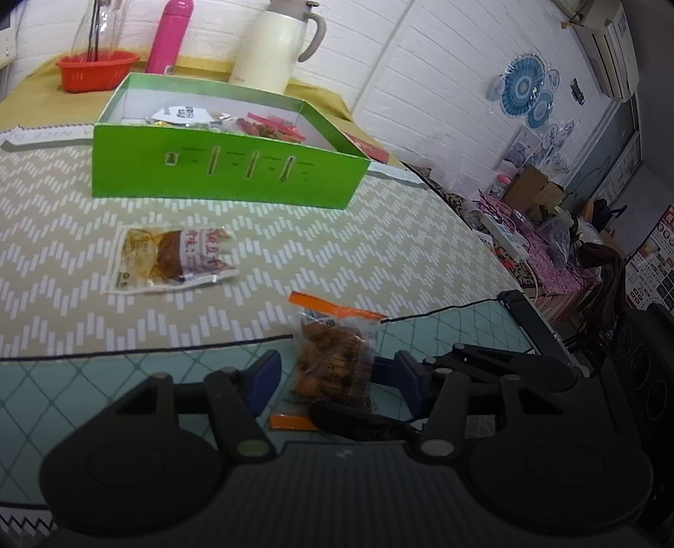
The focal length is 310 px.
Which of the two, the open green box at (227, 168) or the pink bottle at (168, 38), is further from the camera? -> The pink bottle.
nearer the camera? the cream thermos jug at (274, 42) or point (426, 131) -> The cream thermos jug at (274, 42).
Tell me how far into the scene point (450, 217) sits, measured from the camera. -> 0.528 m.
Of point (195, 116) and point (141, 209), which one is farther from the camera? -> Point (195, 116).
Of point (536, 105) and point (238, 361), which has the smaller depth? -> Point (238, 361).
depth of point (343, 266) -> 0.286 m.
